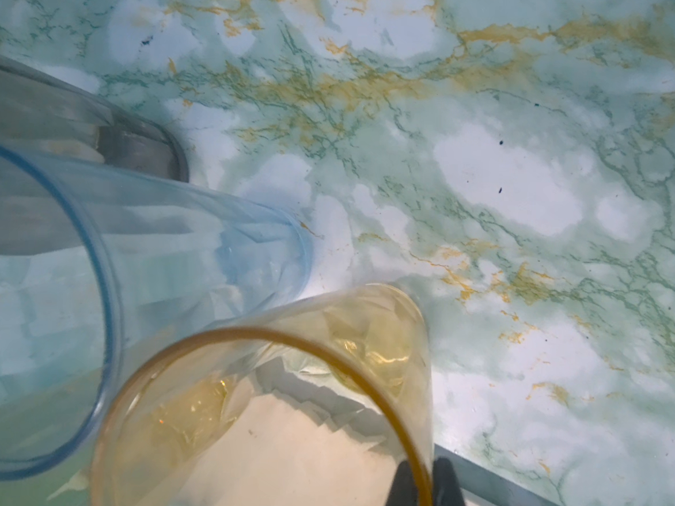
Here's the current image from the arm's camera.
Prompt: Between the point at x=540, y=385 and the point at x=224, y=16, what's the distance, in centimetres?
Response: 27.5 centimetres

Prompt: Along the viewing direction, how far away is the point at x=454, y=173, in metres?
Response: 0.211 metres

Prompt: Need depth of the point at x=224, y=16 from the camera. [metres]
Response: 0.250 metres

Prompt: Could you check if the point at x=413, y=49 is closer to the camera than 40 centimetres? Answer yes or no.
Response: yes

